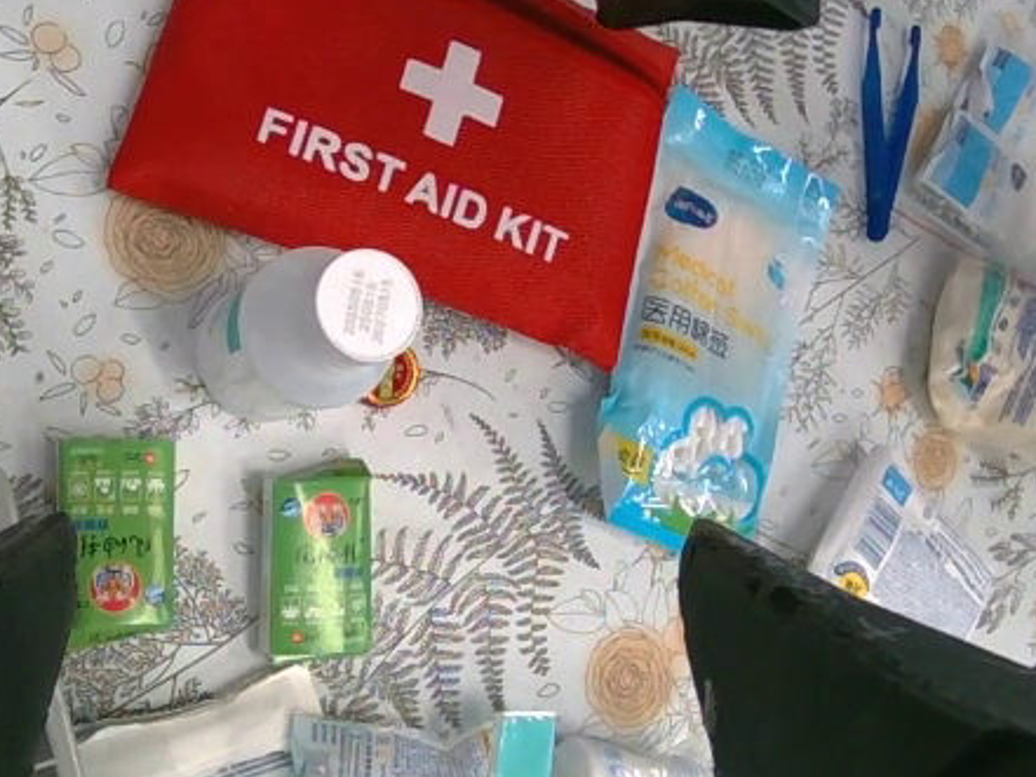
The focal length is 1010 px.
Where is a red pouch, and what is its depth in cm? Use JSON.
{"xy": [395, 104], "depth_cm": 34.0}
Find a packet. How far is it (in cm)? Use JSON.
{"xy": [741, 205], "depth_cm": 41.9}
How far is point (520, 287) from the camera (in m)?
0.355
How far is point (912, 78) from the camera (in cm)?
45.8
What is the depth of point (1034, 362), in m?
0.457
